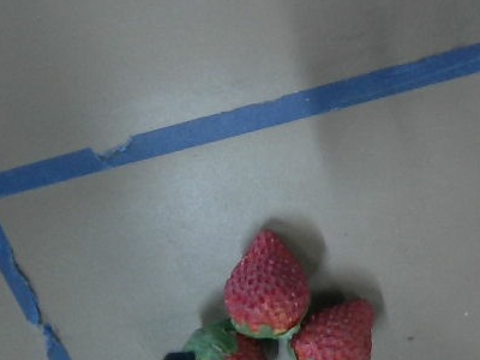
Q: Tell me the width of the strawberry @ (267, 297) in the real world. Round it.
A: 0.03 m
